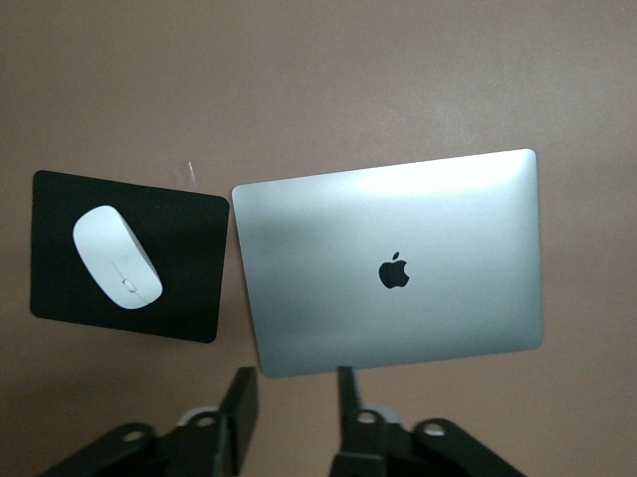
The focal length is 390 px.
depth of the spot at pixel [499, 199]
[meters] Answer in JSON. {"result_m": 0.385}
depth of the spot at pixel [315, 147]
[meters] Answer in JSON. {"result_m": 0.385}
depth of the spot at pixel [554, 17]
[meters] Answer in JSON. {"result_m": 0.361}
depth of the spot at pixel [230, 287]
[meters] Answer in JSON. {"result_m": 0.412}
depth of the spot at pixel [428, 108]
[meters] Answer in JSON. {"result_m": 0.377}
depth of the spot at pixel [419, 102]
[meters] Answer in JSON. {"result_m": 0.376}
